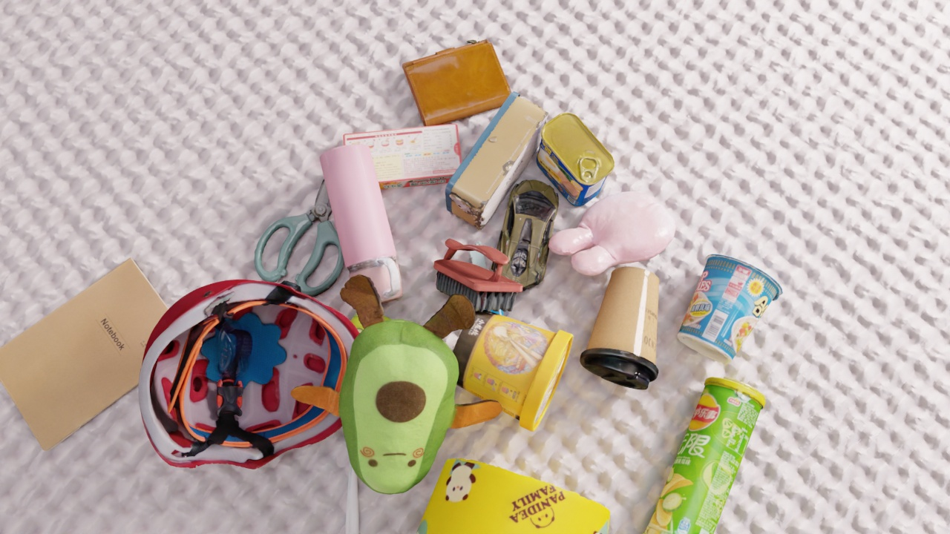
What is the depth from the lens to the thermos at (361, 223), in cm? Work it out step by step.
Edges: (344, 145), (383, 303)
Real size across the line of sight ≈ 20.2 cm
Size in the image = sqrt((383 - 344)^2 + (303 - 145)^2) = 163 px
Focal length ≈ 680 px
Distance from the camera = focal length * real size / size in the image = 680 * 20.2 / 163 = 84.3 cm
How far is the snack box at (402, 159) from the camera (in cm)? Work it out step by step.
Edges: (342, 142), (458, 131)
Real size across the line of sight ≈ 15.7 cm
Size in the image = sqrt((458 - 342)^2 + (142 - 131)^2) = 117 px
Distance from the camera = focal length * real size / size in the image = 680 * 15.7 / 117 = 91.2 cm
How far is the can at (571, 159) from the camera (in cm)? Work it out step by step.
Edges: (543, 126), (601, 191)
Real size across the line of sight ≈ 11.4 cm
Size in the image = sqrt((601 - 543)^2 + (191 - 126)^2) = 87 px
Distance from the camera = focal length * real size / size in the image = 680 * 11.4 / 87 = 89.1 cm
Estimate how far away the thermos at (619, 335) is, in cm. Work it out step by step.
Edges: (622, 266), (622, 386)
Real size across the line of sight ≈ 14.6 cm
Size in the image = 386 - 266 = 120 px
Distance from the camera = focal length * real size / size in the image = 680 * 14.6 / 120 = 82.7 cm
